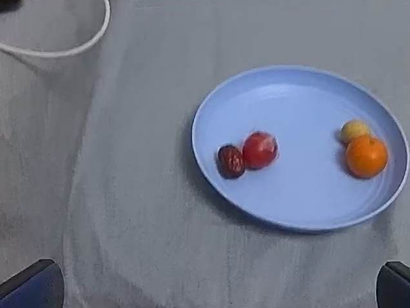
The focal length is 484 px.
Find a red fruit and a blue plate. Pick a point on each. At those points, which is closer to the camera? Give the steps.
Red fruit: pixel (261, 149), depth: about 41.7 cm
Blue plate: pixel (290, 99), depth: about 48.5 cm
Compare the depths: 41.7 < 48.5
Closer to the camera: red fruit
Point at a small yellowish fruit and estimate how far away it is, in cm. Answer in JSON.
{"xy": [353, 131], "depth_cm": 44.1}
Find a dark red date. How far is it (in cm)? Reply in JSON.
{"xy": [229, 162], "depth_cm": 41.5}
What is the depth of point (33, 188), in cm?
32.3
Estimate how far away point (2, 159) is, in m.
0.292
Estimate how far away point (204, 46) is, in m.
0.561
